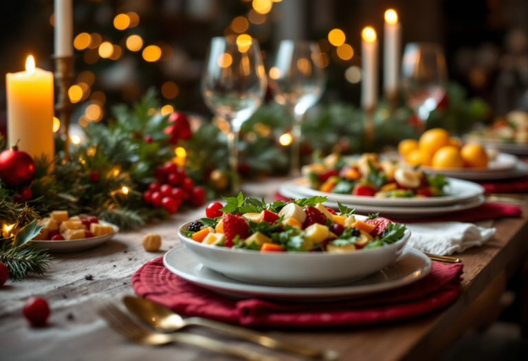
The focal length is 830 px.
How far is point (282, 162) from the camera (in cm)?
171.3
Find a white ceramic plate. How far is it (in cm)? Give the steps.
Location: (241, 290)
Edge pixels: (165, 265), (427, 274)
Apparent span = √((427 - 165)² + (274 - 265)²) = 262 px
Actual span ≈ 25.6 cm
Depth = focal length · actual span / apparent span = 830 · 25.6 / 262 = 81.1 cm
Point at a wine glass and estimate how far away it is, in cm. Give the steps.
Location: (233, 87)
Edge pixels: (233, 36), (234, 192)
Apparent span = √((234 - 233)² + (192 - 36)²) = 156 px
Actual span ≈ 25.0 cm
Depth = focal length · actual span / apparent span = 830 · 25.0 / 156 = 133.0 cm
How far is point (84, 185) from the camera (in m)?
1.15
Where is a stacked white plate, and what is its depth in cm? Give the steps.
Location: (397, 205)
Edge pixels: (280, 194), (482, 202)
Apparent span = √((482 - 280)² + (202 - 194)²) = 202 px
Actual span ≈ 28.4 cm
Depth = focal length · actual span / apparent span = 830 · 28.4 / 202 = 116.7 cm
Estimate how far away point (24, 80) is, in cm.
109.8
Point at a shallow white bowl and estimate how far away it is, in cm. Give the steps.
Location: (293, 263)
Edge pixels: (199, 260), (397, 258)
Apparent span = √((397 - 199)² + (260 - 258)²) = 198 px
Actual span ≈ 18.3 cm
Depth = focal length · actual span / apparent span = 830 · 18.3 / 198 = 76.7 cm
